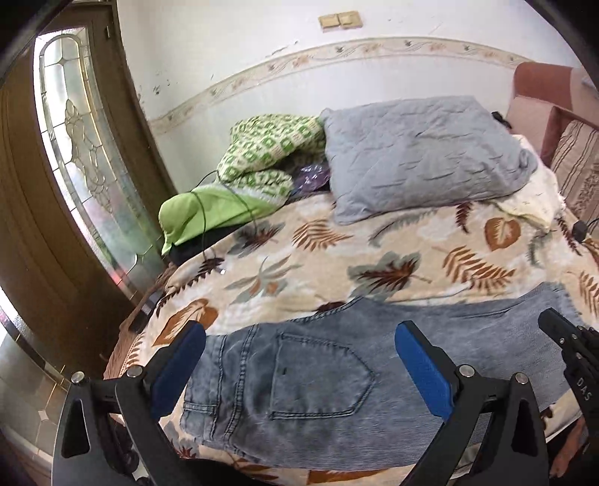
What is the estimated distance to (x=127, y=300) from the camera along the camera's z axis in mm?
770

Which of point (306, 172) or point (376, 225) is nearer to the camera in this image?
point (376, 225)

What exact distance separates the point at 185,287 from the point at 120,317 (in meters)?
0.514

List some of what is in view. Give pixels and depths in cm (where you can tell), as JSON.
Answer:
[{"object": "cable", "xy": [204, 217]}, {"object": "sofa", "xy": [542, 101]}, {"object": "leaf-print blanket", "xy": [337, 261], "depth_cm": 47.6}, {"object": "grey pillow", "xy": [423, 156], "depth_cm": 48.9}, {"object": "green patterned cloth", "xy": [268, 148], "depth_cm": 64.4}]

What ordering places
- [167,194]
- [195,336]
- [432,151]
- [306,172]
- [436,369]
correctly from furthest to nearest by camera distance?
1. [167,194]
2. [306,172]
3. [432,151]
4. [195,336]
5. [436,369]

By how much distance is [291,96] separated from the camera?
0.811 m

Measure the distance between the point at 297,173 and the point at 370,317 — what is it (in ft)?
2.052

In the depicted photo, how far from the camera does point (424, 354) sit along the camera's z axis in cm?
7.6

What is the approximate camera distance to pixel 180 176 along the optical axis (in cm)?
110.0

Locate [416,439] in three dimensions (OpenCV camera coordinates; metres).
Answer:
(0.127, 0.197, 0.165)

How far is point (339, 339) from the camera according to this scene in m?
0.304

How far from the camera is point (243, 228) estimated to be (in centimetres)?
64.1

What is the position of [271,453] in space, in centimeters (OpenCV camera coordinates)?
(-3.1, 21.9, 18.7)

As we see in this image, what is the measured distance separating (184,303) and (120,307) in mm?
542

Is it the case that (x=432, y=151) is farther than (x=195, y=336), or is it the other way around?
(x=432, y=151)

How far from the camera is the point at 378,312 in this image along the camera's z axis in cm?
31.9

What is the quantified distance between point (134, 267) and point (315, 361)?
0.945 meters

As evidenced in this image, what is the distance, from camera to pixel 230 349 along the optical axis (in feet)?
0.973
